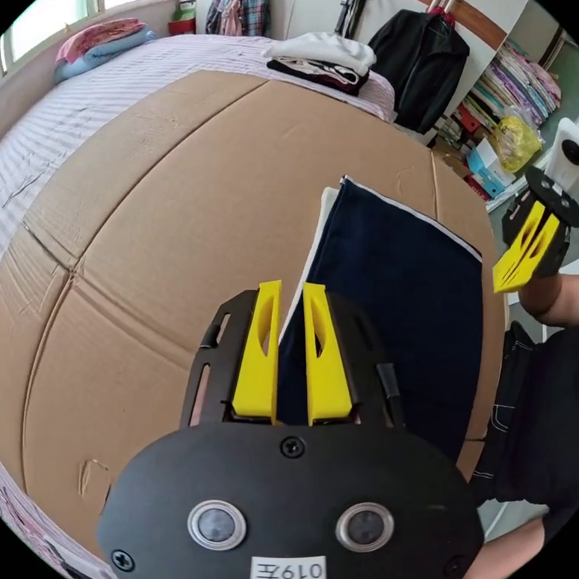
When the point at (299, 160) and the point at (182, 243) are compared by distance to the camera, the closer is the point at (182, 243).
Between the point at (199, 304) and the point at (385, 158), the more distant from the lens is the point at (385, 158).
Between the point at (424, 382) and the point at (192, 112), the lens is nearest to the point at (424, 382).
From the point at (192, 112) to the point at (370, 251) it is 756 millimetres.
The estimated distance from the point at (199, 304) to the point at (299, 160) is 456 millimetres.
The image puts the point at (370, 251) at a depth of 429 millimetres.
